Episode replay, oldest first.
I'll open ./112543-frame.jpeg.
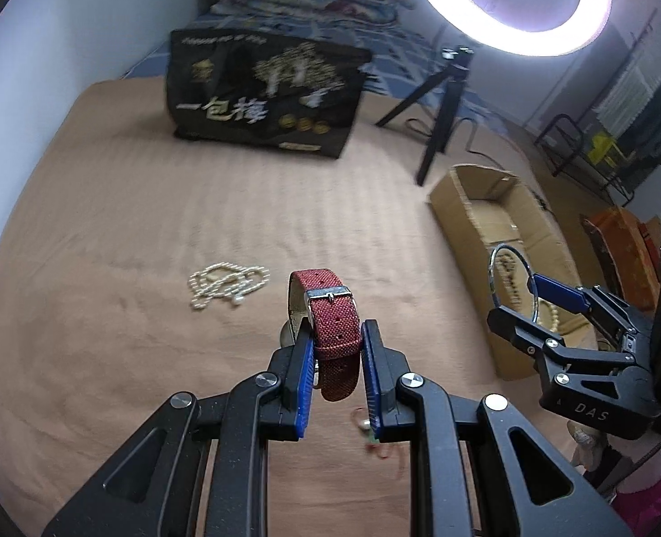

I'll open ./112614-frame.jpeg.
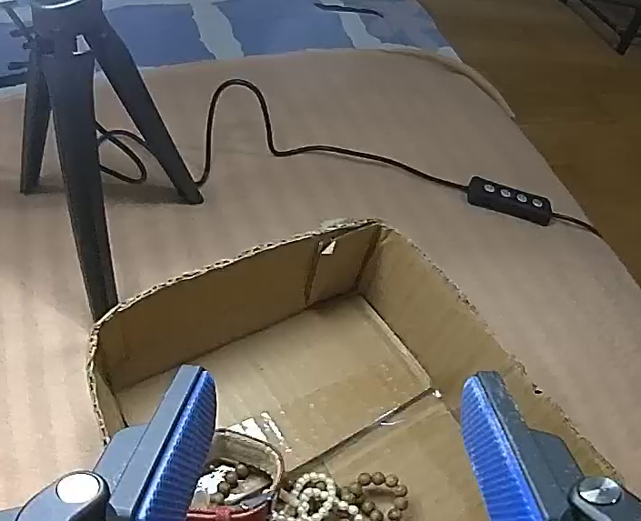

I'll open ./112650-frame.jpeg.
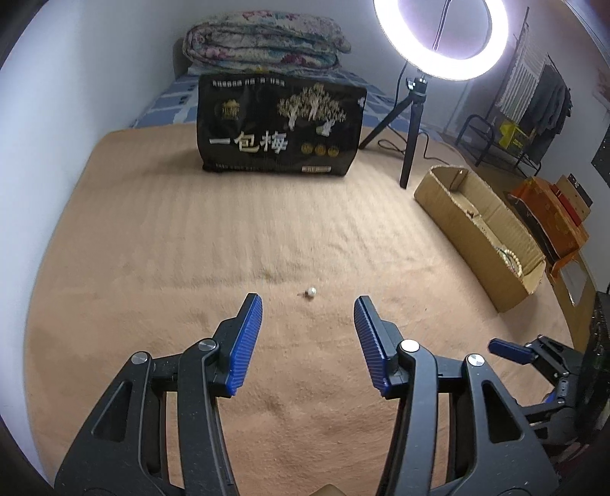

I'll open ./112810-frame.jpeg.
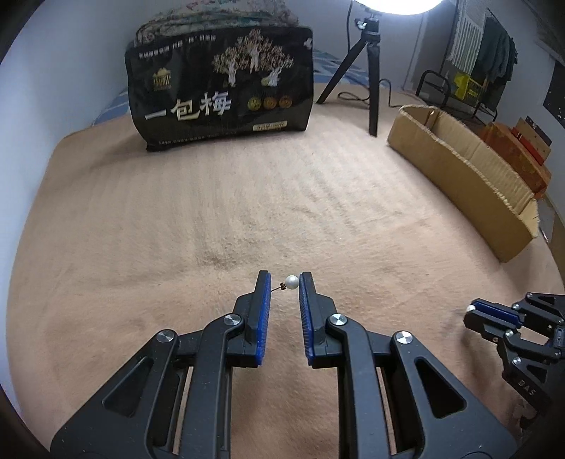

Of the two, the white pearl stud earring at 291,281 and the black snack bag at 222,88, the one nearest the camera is the white pearl stud earring.
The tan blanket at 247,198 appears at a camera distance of 8 inches.
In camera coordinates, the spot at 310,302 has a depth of 4 inches.
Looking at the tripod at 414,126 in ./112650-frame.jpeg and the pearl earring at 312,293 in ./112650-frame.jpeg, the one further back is the tripod.
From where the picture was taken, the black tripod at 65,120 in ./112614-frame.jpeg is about 9 inches away.
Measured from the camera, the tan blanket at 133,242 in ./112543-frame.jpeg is 9 inches away.
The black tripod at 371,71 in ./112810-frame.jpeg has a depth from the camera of 10 inches.
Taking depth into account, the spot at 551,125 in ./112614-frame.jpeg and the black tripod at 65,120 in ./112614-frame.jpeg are 44 inches apart.
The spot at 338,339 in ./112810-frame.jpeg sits 3 inches from the camera.
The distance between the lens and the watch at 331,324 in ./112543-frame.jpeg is 4 inches.
